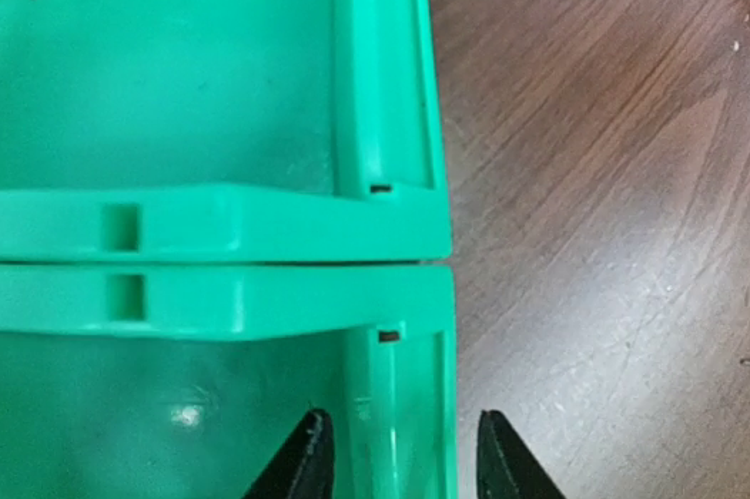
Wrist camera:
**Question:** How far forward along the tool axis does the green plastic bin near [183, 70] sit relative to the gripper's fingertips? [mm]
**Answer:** 81 millimetres

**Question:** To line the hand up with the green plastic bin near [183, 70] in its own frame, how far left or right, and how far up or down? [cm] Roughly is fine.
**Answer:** 7 centimetres to the left, then 6 centimetres up

